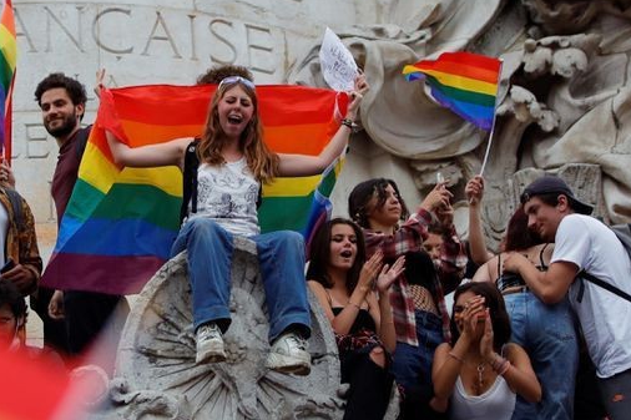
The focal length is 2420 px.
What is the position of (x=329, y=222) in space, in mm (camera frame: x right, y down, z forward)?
(70, 61, 11829)

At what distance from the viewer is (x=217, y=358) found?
36.3 ft

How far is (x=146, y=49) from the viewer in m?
15.8

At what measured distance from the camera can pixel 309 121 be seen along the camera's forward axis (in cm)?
1338

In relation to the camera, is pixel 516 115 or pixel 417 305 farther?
pixel 516 115

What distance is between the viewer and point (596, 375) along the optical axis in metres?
11.7

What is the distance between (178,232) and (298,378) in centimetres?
116

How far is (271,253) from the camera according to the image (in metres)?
11.2

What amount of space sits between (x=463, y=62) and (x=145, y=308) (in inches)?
187

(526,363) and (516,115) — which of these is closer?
(526,363)

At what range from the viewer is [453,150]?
53.4 ft

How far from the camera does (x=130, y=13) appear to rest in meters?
15.9

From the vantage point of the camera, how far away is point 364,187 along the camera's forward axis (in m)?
12.5

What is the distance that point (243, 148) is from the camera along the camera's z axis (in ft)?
38.8

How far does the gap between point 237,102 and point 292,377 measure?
1.44 m

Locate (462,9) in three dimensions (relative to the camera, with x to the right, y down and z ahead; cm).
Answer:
(103, -141, 1701)

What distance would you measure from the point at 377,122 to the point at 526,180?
42.0 inches

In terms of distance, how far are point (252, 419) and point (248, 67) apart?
5.13 metres

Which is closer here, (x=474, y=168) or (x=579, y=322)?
(x=579, y=322)

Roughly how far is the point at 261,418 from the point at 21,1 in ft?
17.8

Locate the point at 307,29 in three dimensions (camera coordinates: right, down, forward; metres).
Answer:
(-0.06, -1.24, 16.56)
